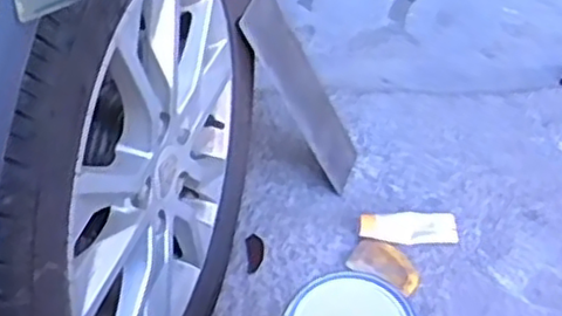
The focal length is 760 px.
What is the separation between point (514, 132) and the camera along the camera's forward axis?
121.1 cm

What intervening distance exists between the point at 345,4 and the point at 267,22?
17.08 inches

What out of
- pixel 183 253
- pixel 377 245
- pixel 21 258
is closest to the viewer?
pixel 21 258

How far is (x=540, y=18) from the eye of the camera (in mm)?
1371

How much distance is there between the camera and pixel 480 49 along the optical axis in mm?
1351

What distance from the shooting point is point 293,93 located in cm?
102.6

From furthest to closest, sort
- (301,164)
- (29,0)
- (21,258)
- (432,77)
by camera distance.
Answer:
(432,77)
(301,164)
(21,258)
(29,0)

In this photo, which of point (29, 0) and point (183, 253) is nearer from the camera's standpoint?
point (29, 0)

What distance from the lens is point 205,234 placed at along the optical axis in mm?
989

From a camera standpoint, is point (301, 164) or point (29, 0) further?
point (301, 164)

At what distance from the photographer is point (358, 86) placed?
4.243ft

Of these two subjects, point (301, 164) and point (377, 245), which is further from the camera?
point (301, 164)

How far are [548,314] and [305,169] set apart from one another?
1.348ft

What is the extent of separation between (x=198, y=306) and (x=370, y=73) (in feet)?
1.804

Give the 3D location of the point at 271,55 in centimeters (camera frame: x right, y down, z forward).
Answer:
(-1.3, -13.3, 98.3)

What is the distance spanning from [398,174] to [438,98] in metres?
0.187

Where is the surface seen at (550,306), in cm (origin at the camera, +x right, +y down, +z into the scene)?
(36.9, 20.3, 102.5)

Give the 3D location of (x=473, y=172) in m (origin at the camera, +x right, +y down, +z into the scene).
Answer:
(0.297, 0.023, 1.159)

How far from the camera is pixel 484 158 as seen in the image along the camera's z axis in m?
1.176

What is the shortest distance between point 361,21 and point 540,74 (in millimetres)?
331

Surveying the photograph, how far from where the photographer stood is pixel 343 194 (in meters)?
1.142

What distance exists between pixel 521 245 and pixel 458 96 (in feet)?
1.004

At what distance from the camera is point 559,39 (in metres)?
1.362
